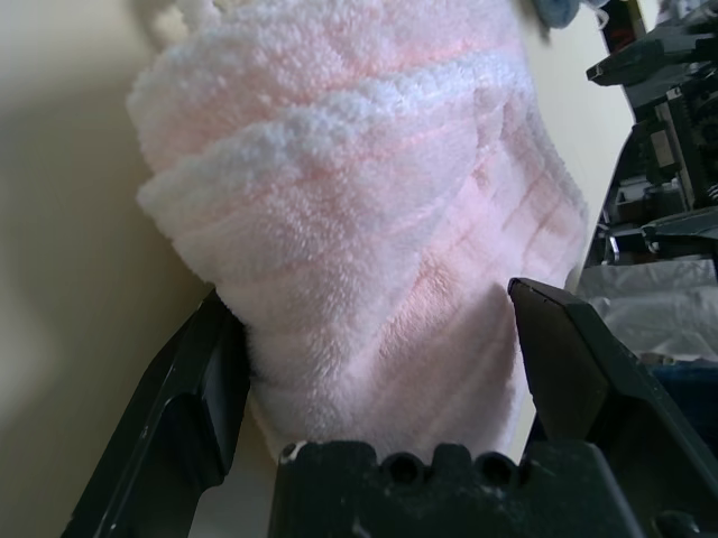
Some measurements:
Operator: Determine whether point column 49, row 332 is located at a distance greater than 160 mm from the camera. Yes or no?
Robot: no
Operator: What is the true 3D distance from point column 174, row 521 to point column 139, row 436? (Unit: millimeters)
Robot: Looks like 18 mm.
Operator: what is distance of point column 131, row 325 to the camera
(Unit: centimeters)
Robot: Its depth is about 10.1 cm.
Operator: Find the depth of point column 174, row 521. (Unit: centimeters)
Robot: Its depth is about 7.6 cm.
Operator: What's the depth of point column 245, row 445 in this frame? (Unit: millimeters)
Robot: It's roughly 116 mm from the lens.
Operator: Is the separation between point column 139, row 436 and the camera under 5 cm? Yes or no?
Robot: no
